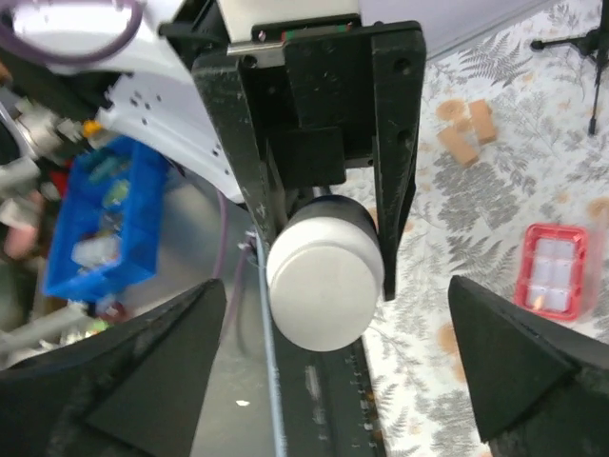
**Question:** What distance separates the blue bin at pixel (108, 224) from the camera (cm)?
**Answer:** 87.1 cm

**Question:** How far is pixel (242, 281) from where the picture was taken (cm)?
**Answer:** 69.1 cm

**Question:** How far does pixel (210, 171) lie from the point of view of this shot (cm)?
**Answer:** 52.9 cm

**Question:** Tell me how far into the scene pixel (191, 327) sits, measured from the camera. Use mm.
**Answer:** 119 mm

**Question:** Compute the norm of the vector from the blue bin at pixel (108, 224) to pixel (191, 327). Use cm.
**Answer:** 83.6 cm

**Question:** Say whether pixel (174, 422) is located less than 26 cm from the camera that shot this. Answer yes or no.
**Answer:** yes

